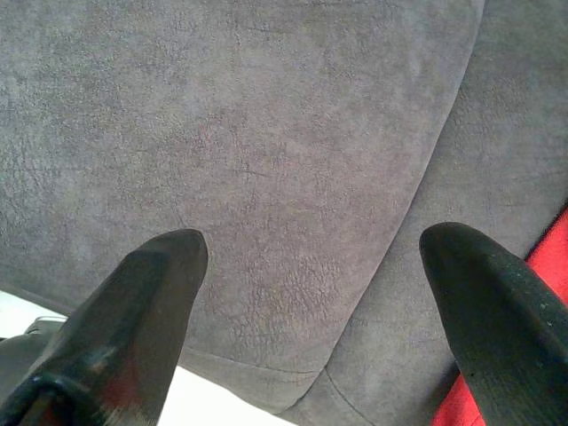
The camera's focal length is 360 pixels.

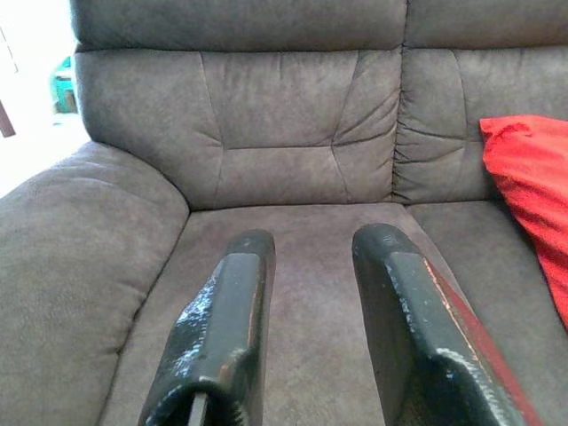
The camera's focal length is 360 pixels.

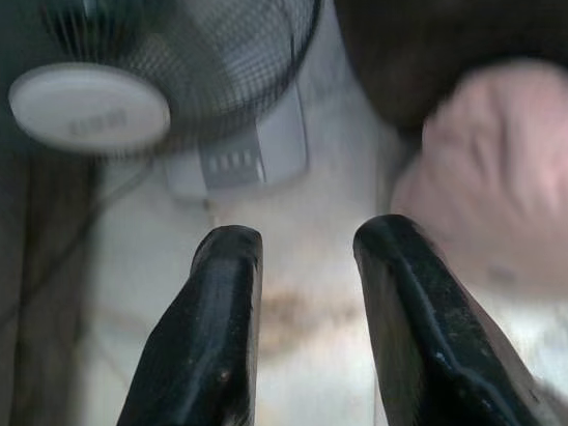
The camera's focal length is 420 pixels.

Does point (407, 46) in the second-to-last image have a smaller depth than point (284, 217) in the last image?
No
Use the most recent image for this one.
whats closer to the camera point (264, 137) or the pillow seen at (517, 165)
The pillow seen at (517, 165)
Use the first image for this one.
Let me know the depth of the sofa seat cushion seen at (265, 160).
8.6 inches
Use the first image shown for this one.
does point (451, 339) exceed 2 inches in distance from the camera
Yes
